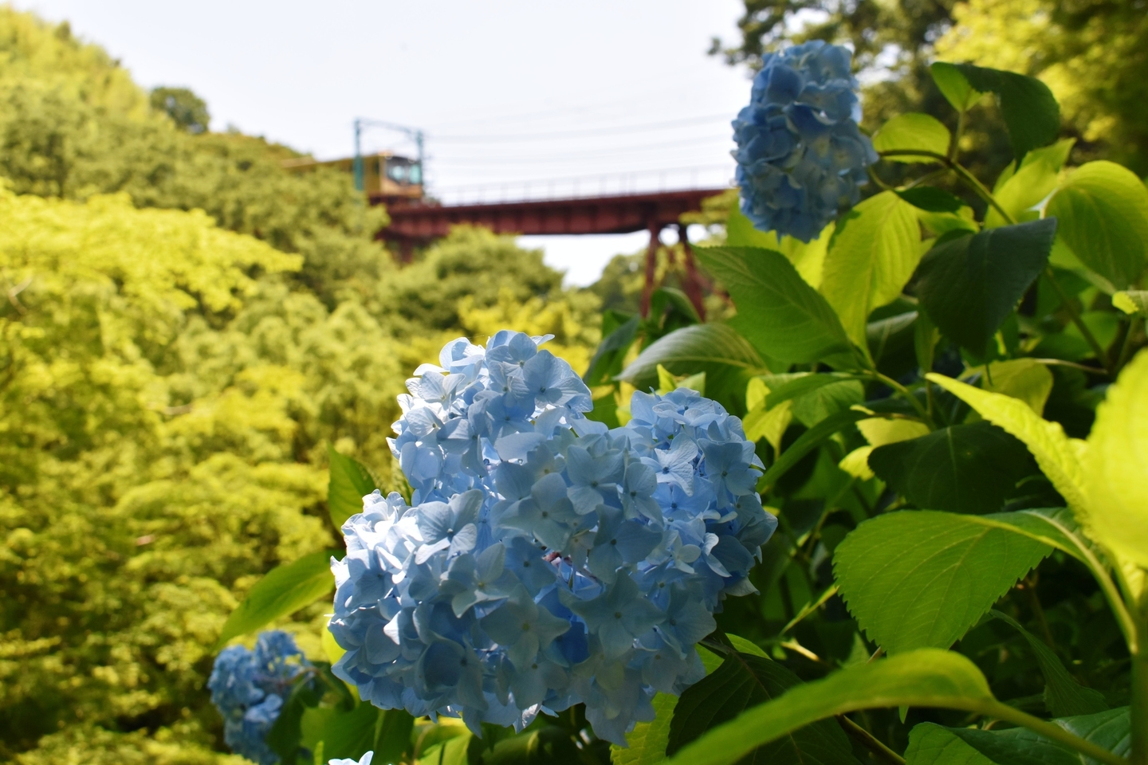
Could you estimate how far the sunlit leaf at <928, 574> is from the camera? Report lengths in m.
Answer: 0.543 metres
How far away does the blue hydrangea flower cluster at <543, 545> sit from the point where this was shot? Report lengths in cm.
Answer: 53.8 centimetres
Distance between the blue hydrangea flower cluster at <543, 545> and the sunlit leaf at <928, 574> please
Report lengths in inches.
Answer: 7.2 inches
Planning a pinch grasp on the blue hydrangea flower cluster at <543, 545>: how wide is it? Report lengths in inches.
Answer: 8.0 inches
